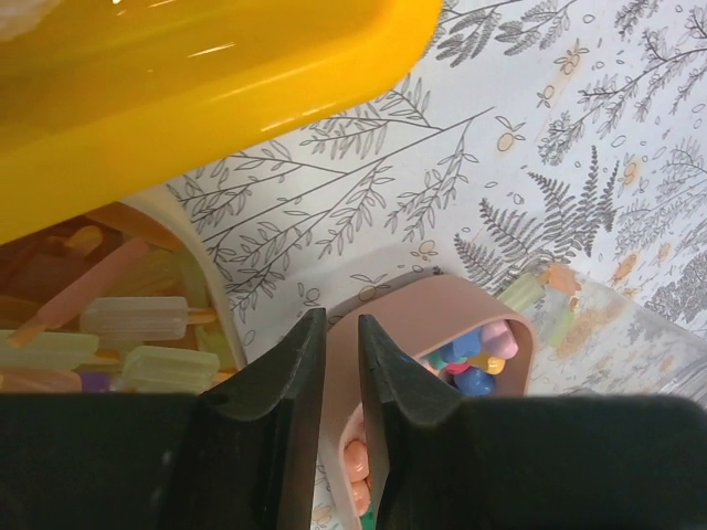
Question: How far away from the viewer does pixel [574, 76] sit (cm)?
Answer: 18.6 cm

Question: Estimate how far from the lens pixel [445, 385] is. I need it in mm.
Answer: 83 mm

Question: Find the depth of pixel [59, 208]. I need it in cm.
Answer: 6.3 cm

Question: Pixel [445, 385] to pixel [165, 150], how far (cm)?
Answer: 6.4 cm

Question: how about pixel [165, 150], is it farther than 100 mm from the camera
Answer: no

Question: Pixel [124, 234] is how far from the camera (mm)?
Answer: 102 mm

